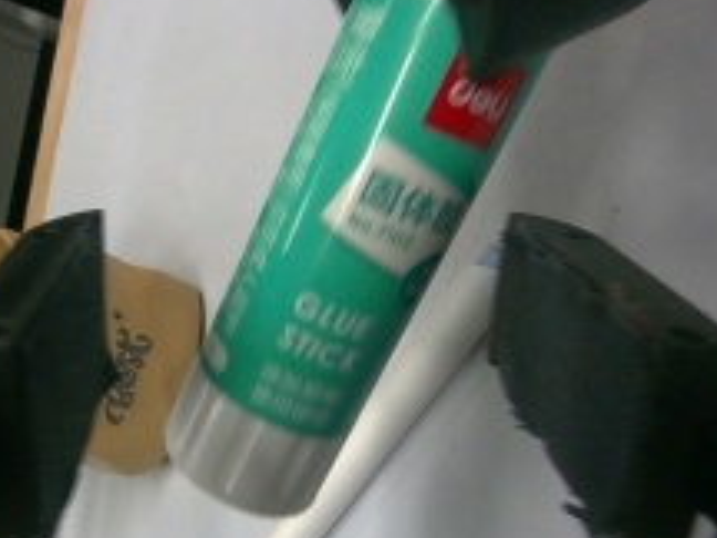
What's the camera depth reading for point <376, 366> in meters?
0.098 m.
How far do you reckon point <234, 18> is from point <38, 58> in meters?
1.623 m.
As seen in the photo, which lies farther from the camera: point <234, 18> or point <423, 327>?
Point <234, 18>.
What's the camera's distance to point <403, 254> in meters?
0.090 m.
